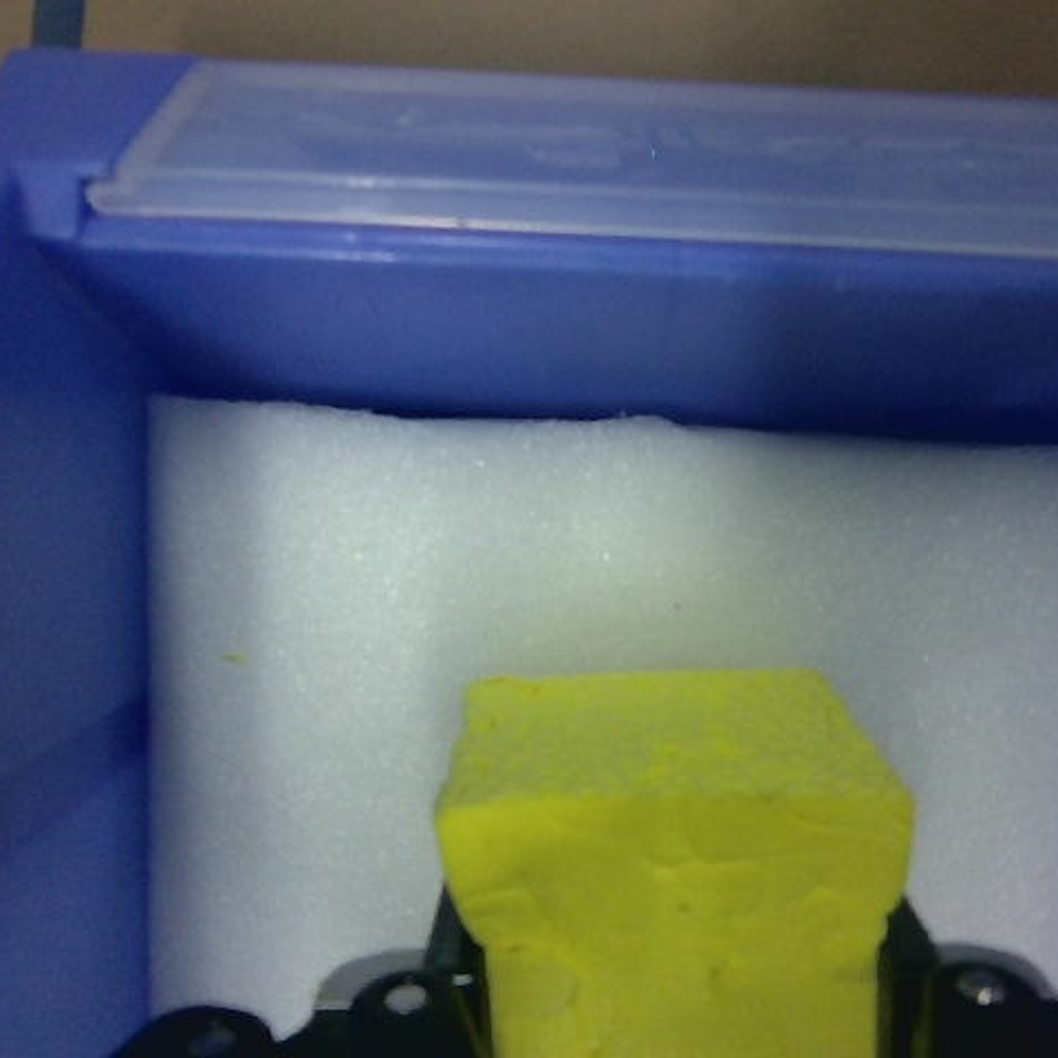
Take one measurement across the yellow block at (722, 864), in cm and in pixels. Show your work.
Actual size ≈ 5.7 cm
Opposite edges: (441, 864), (909, 864)
Size in the image = 909 - 441 = 468 px
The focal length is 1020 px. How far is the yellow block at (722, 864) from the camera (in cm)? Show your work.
Distance = focal length * actual size / size in the image = 1020 * 5.7 / 468 = 12.4 cm
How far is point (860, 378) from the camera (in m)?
0.165
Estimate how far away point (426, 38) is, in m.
0.201
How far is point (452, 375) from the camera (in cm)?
17.0
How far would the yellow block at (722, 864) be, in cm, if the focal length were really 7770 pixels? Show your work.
Distance = focal length * actual size / size in the image = 7770 * 5.7 / 468 = 94.6 cm
